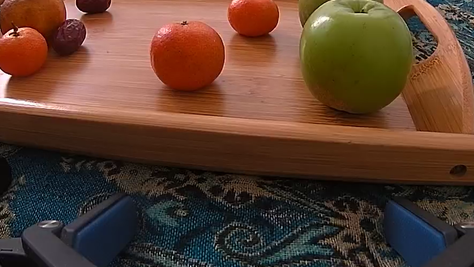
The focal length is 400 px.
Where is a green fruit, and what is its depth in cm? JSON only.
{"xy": [356, 54], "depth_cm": 17.5}
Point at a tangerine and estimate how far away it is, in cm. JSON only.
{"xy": [186, 52], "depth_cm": 20.1}
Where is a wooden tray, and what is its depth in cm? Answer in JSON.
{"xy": [225, 134], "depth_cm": 15.5}
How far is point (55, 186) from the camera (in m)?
0.16
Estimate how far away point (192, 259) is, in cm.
13.2
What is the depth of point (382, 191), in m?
0.17
